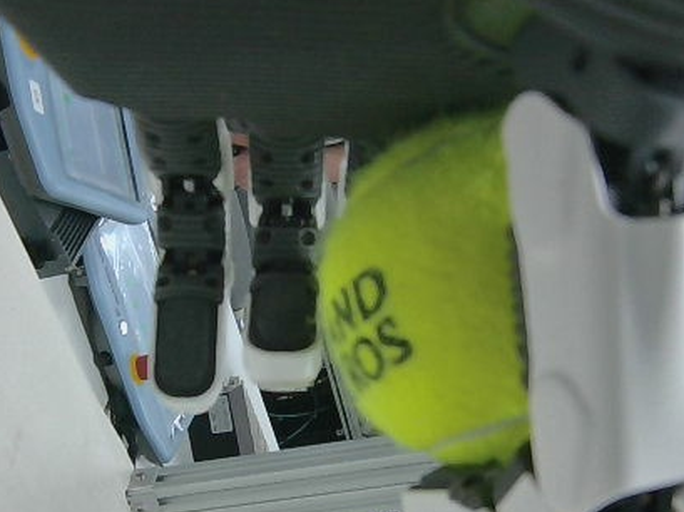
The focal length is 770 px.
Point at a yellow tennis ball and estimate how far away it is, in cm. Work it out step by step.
Position in the image: (418, 313)
Endpoints: (404, 139), (432, 454)
Apparent size = √((432 - 404)² + (454 - 139)²) = 316 px
Physical size ≈ 4.3 cm
Depth = focal length × physical size / apparent size = 770 × 4.3 / 316 = 10.5 cm
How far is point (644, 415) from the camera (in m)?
0.077
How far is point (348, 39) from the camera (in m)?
0.084
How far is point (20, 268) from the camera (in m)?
0.502
